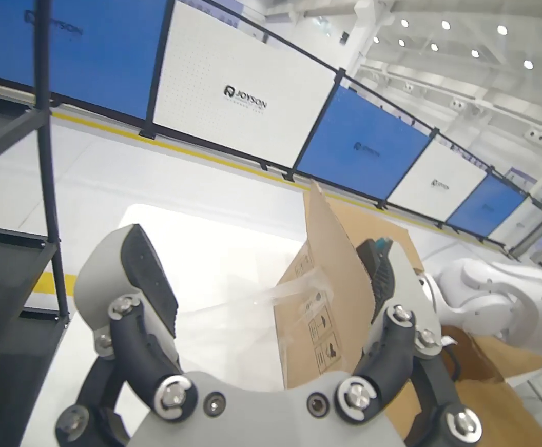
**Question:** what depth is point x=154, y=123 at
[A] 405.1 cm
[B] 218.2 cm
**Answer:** [B] 218.2 cm

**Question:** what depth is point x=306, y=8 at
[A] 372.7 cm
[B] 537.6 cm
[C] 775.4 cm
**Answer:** [B] 537.6 cm

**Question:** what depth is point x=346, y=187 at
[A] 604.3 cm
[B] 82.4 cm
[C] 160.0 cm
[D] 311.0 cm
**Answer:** [D] 311.0 cm

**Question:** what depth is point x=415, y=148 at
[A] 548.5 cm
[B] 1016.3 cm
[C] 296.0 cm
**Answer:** [C] 296.0 cm

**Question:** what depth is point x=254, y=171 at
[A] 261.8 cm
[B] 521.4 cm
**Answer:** [A] 261.8 cm

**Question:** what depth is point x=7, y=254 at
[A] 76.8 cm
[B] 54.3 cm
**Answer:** [B] 54.3 cm

